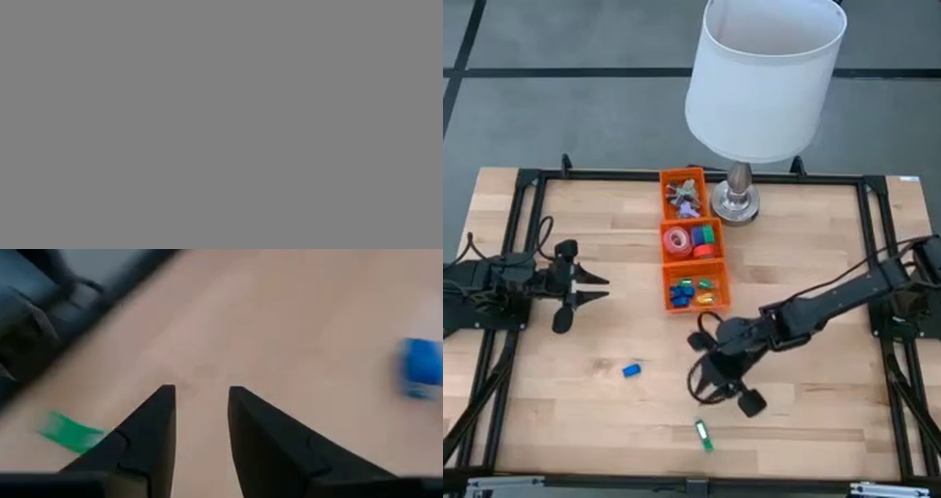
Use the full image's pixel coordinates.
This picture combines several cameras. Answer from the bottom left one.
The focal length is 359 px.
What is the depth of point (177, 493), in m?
0.20
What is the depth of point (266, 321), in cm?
27.5
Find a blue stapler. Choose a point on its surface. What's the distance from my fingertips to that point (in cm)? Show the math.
Where the fingertips would meet: at (206, 404), depth: about 10.9 cm
Blue stapler: at (424, 366), depth: about 21.9 cm
Forward = object depth - fingertip depth = 21.9 - 10.9 = 11.0 cm
Right of the fingertips: about 14.6 cm
Down from the fingertips: about -0.4 cm
Total distance = sqrt(forward^2 + right^2 + down^2) = sqrt(11.0^2 + 14.6^2 + (-0.4)^2) = 18.3 cm
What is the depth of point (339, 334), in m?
0.26
